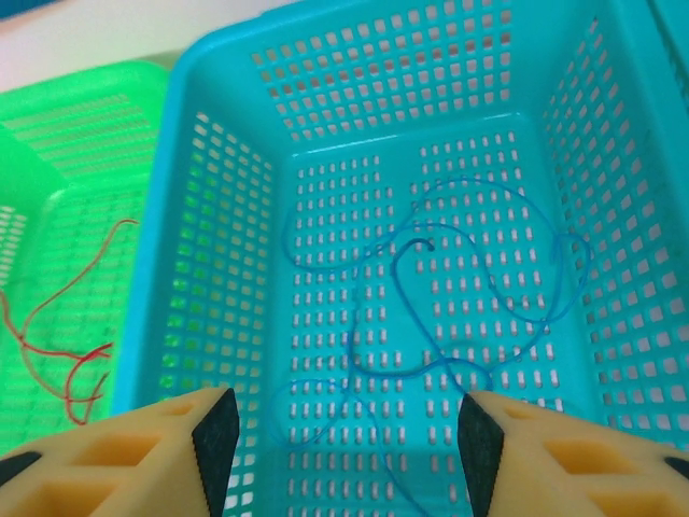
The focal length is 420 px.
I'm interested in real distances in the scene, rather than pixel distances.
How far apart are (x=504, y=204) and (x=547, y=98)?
0.07 meters

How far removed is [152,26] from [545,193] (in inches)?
12.47

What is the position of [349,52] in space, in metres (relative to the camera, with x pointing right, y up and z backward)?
(0.004, 0.132, -0.269)

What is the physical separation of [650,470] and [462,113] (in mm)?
282

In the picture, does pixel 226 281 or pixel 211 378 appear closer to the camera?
pixel 211 378

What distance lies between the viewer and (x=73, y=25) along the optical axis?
0.33 metres

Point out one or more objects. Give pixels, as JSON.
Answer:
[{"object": "blue cables", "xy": [431, 312]}]

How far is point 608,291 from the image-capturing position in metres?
0.21

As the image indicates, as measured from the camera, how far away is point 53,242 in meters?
0.40

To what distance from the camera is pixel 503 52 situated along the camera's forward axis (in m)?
0.27

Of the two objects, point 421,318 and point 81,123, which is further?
point 81,123

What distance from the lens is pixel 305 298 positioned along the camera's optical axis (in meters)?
0.30

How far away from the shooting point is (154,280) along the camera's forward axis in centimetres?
22.1

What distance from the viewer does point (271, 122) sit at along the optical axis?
316 mm

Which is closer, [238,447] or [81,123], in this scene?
[238,447]

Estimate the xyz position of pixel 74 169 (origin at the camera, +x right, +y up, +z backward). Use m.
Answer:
(-0.252, 0.084, -0.395)

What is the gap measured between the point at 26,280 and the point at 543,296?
43.6cm

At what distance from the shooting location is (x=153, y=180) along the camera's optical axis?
24.5cm
